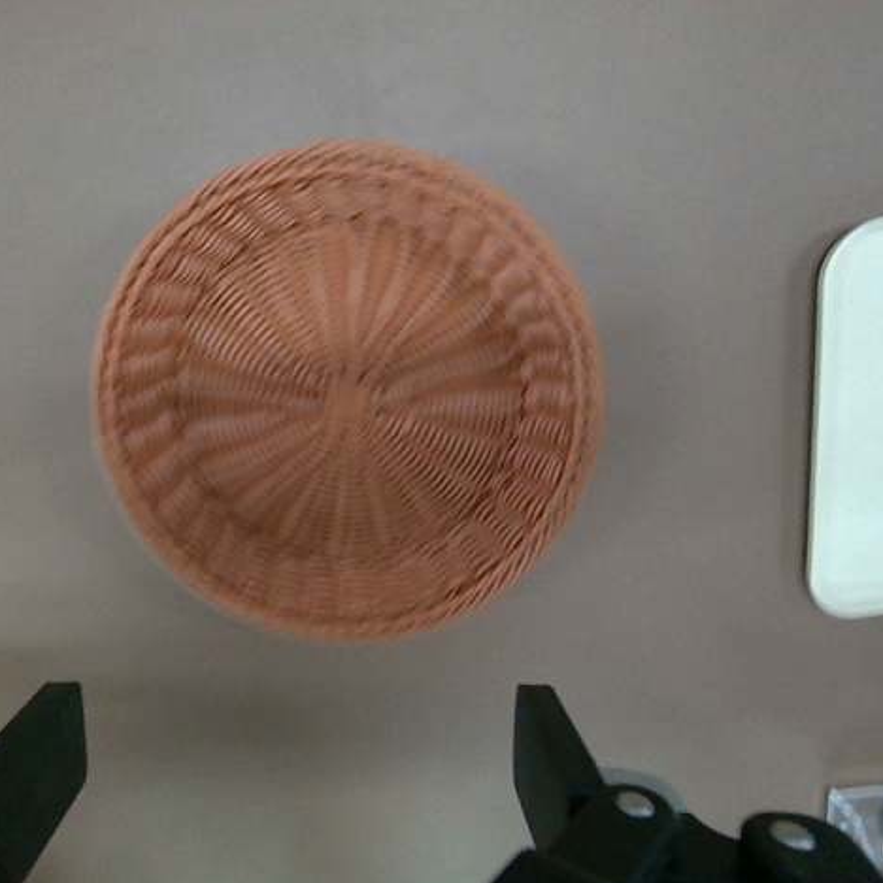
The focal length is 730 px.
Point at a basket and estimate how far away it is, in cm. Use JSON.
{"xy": [348, 366], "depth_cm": 45.4}
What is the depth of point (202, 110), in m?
0.42
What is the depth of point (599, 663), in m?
0.53
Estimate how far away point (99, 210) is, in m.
0.44
